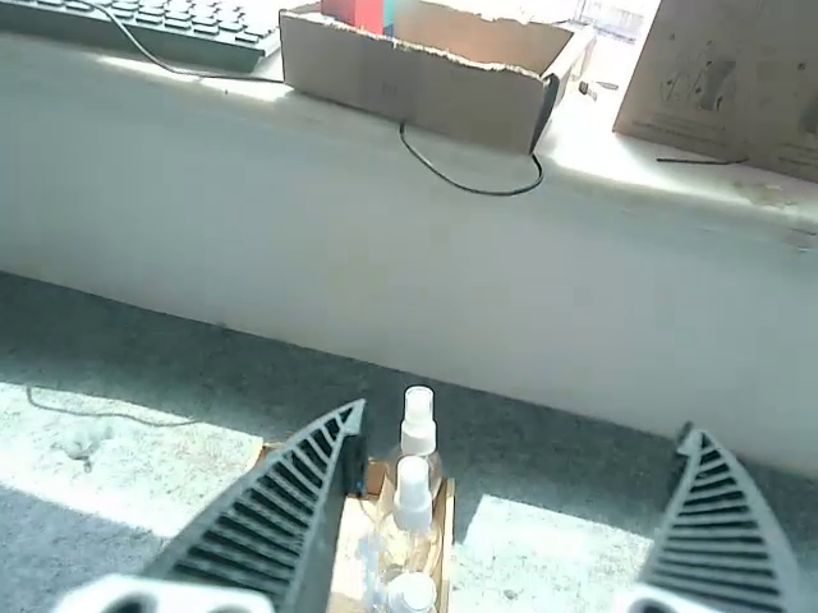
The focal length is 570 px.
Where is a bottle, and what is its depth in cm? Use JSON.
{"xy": [407, 530], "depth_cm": 33.9}
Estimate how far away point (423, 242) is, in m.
0.478
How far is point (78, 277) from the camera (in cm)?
58.6
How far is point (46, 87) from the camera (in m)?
0.433
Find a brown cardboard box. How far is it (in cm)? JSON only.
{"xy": [478, 79], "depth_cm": 33.4}
